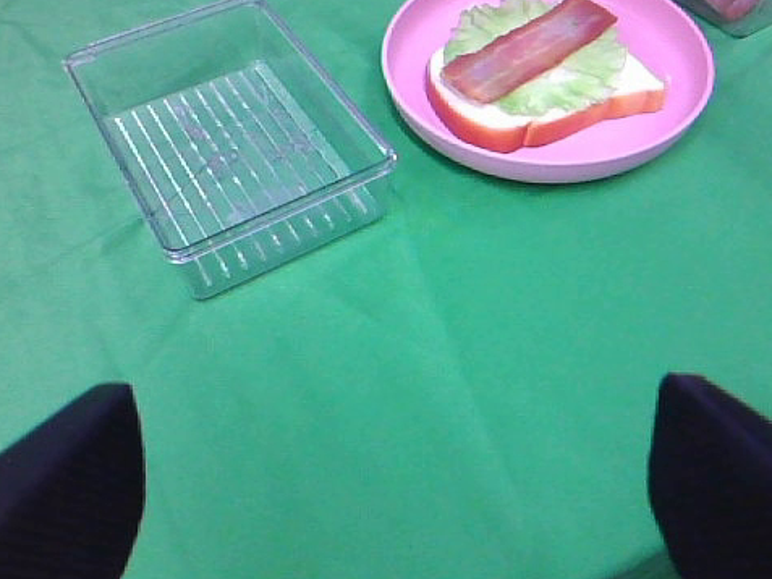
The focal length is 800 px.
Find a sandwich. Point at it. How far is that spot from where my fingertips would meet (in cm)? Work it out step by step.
Where the fingertips would meet: pixel (392, 434), depth ~ 12.1 cm
Sandwich: pixel (531, 70), depth ~ 50.7 cm
Ahead = object depth - fingertip depth = 50.7 - 12.1 = 38.6 cm
Right of the fingertips ~ 8.8 cm
Down from the fingertips ~ -13.0 cm
Distance = sqrt(ahead**2 + right**2 + down**2) = sqrt(38.6**2 + 8.8**2 + (-13.0)**2) = 41.7 cm
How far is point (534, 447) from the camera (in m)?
0.376
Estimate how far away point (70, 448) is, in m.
0.096
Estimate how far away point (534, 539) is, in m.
0.349
